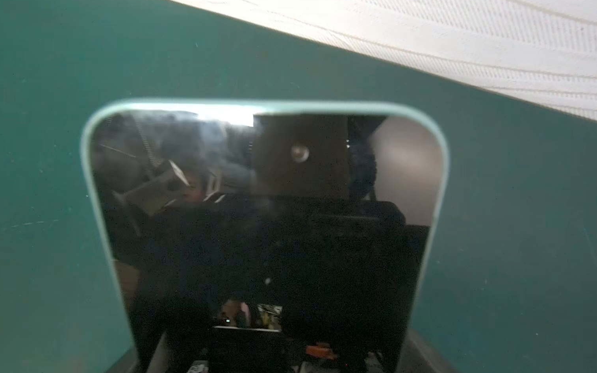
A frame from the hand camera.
Q1. Between the point at (75, 49) and the point at (479, 305), what's closest to the camera?
A1. point at (479, 305)

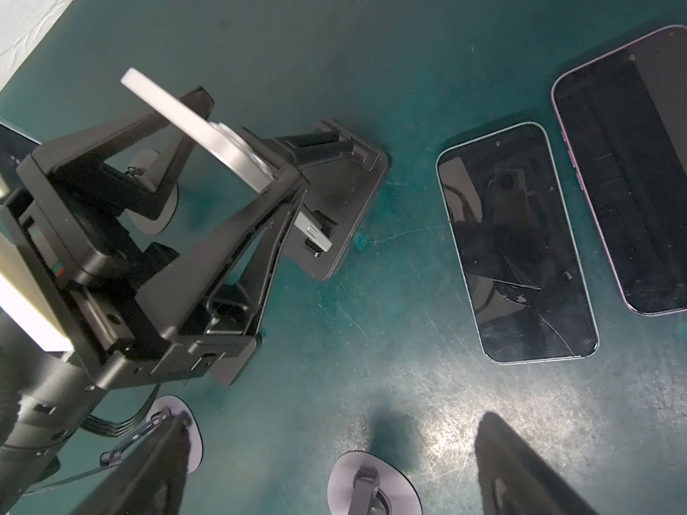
Q2. Between the point at (335, 317) and the point at (643, 168), what's closest to the camera?
A2. point at (643, 168)

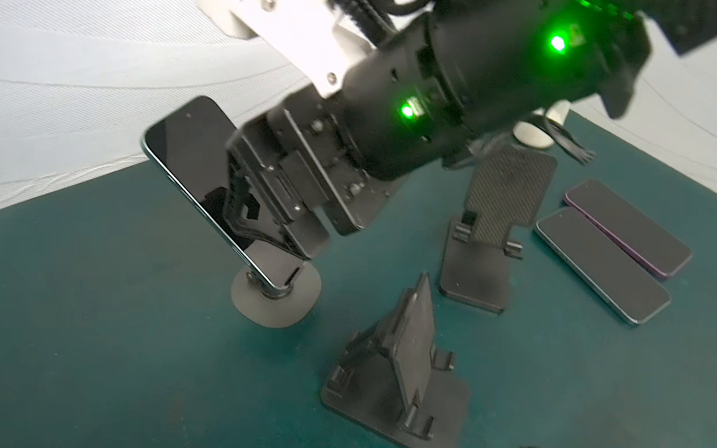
Q3. Between the point at (8, 415) and the point at (612, 356), what's closest to the camera?
A3. point at (8, 415)

